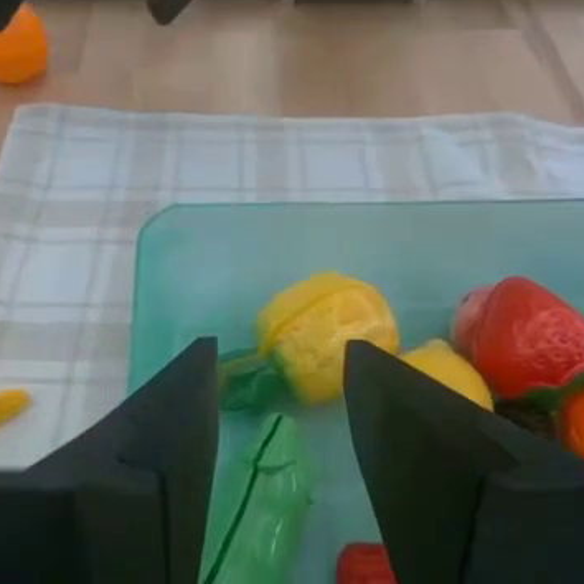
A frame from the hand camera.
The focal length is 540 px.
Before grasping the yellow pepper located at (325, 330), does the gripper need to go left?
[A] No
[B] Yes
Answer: A
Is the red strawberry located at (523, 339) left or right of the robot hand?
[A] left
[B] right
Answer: B
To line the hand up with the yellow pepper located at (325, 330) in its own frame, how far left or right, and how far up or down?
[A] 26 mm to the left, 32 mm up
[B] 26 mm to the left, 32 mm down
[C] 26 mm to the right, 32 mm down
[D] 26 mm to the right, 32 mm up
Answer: C
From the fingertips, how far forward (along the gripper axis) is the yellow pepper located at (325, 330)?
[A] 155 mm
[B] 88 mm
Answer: B
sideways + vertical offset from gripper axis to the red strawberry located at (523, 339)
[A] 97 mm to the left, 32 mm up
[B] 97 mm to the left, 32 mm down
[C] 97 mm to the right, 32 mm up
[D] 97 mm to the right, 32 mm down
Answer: D
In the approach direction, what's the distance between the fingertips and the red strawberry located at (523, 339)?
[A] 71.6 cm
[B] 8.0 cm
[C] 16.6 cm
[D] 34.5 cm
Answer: B
